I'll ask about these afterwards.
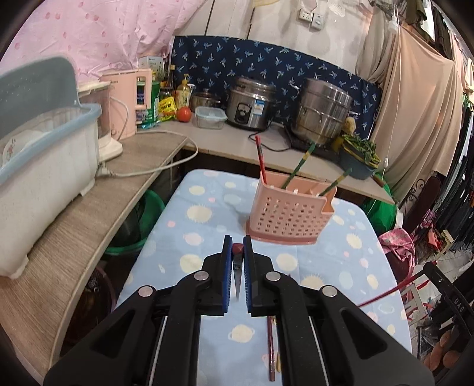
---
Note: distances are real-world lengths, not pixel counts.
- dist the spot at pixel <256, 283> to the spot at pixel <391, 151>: 145.5 cm
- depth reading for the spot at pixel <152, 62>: 76.2 cm
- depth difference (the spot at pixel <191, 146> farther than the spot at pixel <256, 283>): 57.2 cm
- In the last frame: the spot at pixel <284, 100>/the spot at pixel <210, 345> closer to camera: the spot at pixel <210, 345>
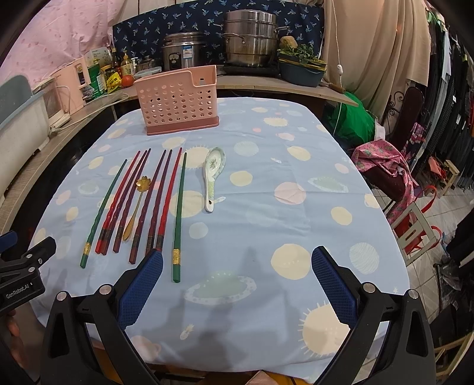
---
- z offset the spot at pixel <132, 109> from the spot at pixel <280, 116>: 26.2 cm
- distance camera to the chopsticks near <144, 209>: 24.3 cm
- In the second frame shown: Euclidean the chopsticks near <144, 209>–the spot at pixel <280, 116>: 41.7 cm
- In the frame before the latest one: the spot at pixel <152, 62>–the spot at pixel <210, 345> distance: 122.0 cm
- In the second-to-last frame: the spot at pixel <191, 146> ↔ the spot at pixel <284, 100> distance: 75.8 cm
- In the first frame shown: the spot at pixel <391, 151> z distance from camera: 94.7 cm
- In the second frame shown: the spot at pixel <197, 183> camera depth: 28.2 cm
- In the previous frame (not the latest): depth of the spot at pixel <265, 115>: 87.5 cm
